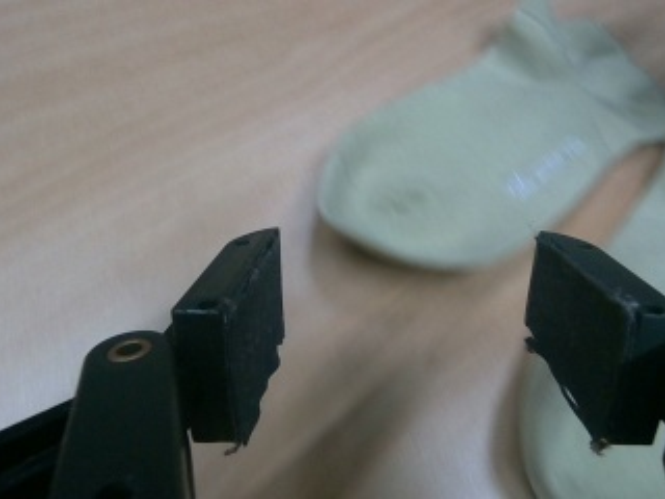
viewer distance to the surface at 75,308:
13.1 cm
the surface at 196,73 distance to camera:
18.2 cm
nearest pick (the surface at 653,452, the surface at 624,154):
the surface at 653,452
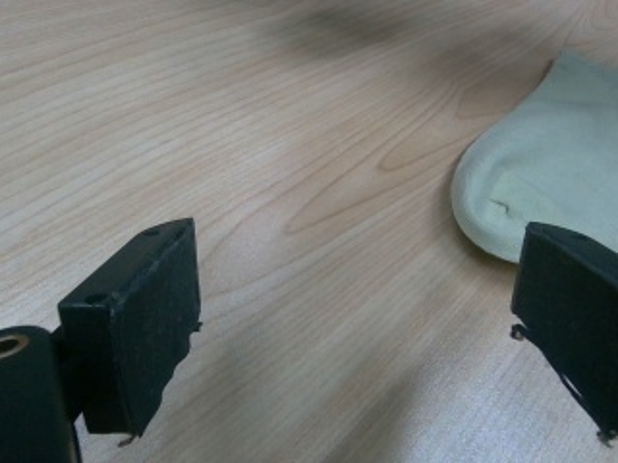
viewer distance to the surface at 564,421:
11.8 cm
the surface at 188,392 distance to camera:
10.8 cm
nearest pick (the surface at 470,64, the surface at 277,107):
the surface at 277,107
